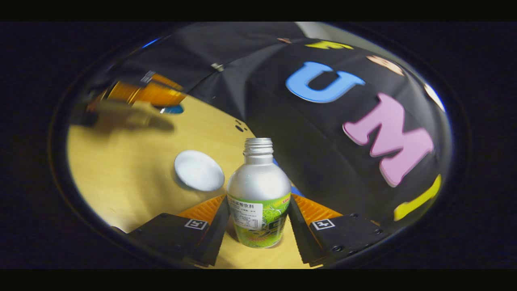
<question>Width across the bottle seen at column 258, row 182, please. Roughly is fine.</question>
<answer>6 centimetres, roughly.</answer>
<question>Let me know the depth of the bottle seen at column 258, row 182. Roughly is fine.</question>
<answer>Somewhere near 11 centimetres.</answer>
